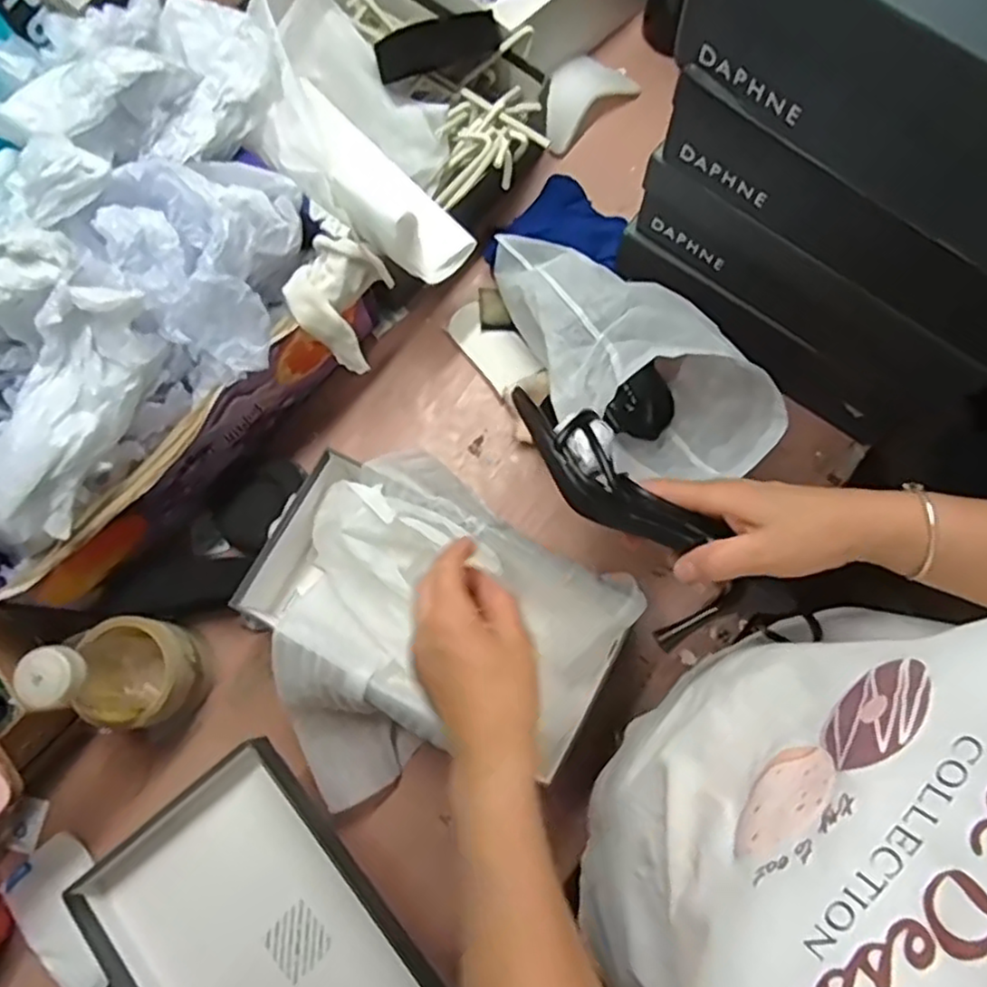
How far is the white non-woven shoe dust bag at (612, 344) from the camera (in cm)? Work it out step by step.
Edges: (496, 237), (765, 456)
Physical span ~ 29.0 cm
Apparent span = sqrt((765 - 496)**2 + (456 - 237)**2) = 347 px
Focal length ~ 700 px
Depth = focal length * physical span / apparent span = 700 * 29.0 / 347 = 58.5 cm
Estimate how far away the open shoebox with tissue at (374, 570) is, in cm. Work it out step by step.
Edges: (273, 532), (582, 720)
Physical span ~ 31.0 cm
Apparent span = sqrt((582 - 273)**2 + (720 - 532)**2) = 362 px
Depth = focal length * physical span / apparent span = 700 * 31.0 / 362 = 59.9 cm
